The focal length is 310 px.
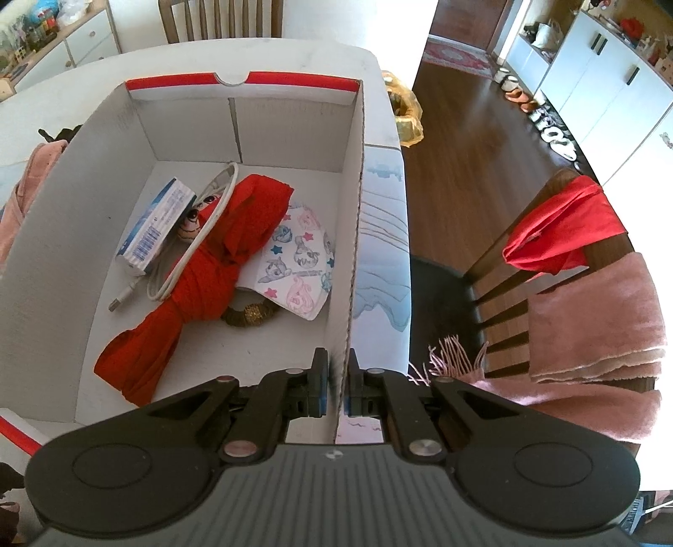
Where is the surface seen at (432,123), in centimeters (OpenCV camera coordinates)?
(54.4, -87.2, 151.2)

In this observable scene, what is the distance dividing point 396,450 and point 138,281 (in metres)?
0.251

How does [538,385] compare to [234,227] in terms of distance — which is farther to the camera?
[538,385]

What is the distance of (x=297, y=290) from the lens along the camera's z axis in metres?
0.221

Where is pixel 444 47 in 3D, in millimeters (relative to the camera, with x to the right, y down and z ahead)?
(963, -2027, 2038)

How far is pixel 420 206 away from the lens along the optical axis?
4.073ft

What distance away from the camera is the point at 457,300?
0.607 m

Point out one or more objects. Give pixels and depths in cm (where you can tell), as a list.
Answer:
- white cable (199, 250)
- small blue-and-white carton (155, 223): 20.5 cm
- patterned face mask (294, 256): 23.7 cm
- red cloth (560, 227): 36.2 cm
- gold ring-shaped band (253, 314)
- pink cloth (26, 189)

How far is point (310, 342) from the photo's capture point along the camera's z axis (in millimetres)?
228

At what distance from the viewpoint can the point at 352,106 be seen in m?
0.222

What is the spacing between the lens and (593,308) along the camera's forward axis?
0.998ft

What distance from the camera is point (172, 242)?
0.234 m

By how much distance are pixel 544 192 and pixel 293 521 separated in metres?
0.519

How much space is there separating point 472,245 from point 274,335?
1.149 metres

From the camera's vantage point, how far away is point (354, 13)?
857mm

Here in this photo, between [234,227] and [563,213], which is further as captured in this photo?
[563,213]

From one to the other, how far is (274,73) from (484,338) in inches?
23.28

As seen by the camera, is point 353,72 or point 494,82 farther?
point 494,82
